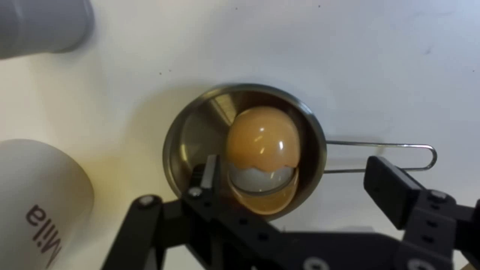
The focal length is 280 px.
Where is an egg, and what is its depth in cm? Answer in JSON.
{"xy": [262, 147], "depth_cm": 15.3}
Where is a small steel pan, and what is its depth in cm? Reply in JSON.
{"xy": [195, 140], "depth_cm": 17.8}
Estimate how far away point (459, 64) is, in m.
0.164
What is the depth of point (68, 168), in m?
0.184
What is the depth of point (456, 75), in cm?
16.7
